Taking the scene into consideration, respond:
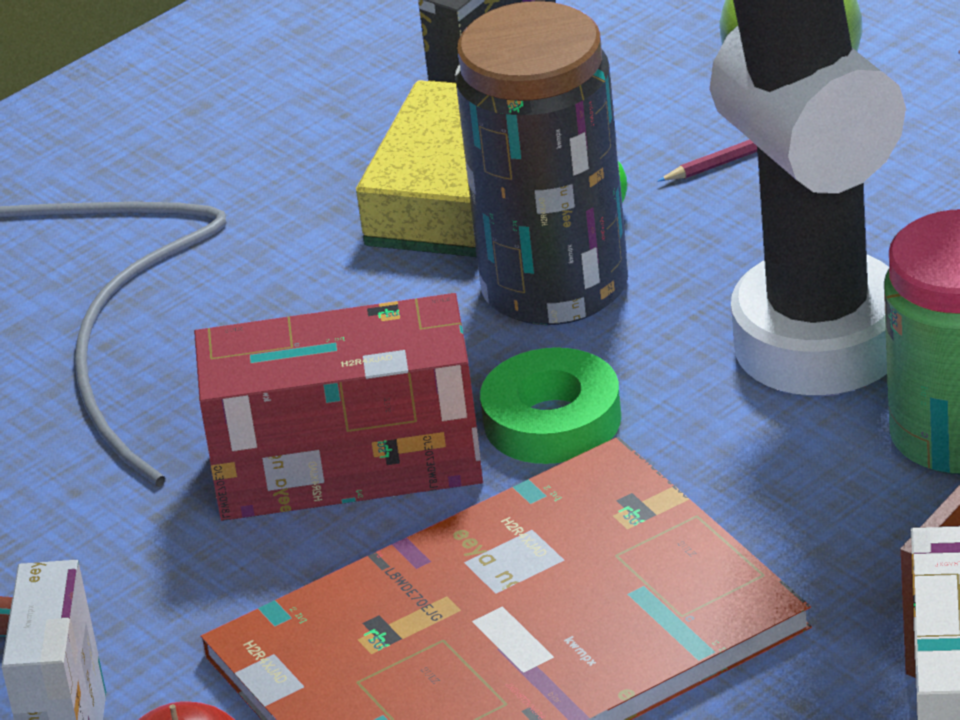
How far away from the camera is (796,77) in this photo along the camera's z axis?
5.760 feet

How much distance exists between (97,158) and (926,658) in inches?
30.10

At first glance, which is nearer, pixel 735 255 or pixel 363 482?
pixel 363 482

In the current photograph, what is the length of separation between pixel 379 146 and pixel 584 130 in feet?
0.600

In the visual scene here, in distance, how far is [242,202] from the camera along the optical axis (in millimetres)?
2038

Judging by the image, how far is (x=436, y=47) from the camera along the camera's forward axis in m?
2.063

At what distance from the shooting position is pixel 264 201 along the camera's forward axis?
203.7cm

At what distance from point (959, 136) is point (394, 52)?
33.4 centimetres

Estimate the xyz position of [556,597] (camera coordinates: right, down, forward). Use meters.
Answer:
(0.035, 0.110, 1.734)

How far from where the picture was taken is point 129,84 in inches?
84.38

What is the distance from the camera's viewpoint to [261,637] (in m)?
1.732

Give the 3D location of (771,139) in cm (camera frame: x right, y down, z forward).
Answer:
(13.7, -10.4, 176.8)

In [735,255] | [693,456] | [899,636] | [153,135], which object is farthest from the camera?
[153,135]

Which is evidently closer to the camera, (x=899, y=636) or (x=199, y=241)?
(x=899, y=636)

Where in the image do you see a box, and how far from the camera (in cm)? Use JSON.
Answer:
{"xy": [52, 646], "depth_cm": 163.7}

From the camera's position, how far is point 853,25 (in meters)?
2.035

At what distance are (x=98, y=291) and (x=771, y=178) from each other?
0.390 m

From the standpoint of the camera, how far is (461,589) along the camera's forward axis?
5.725 feet
